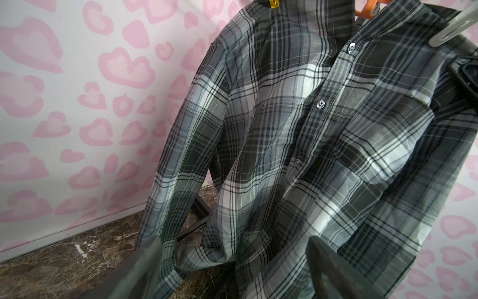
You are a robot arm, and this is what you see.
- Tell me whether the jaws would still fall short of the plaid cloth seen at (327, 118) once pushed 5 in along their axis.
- Yes
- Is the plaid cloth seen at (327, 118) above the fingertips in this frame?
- Yes
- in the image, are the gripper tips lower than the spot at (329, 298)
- No
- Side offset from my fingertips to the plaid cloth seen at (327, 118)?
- Right: 132 mm
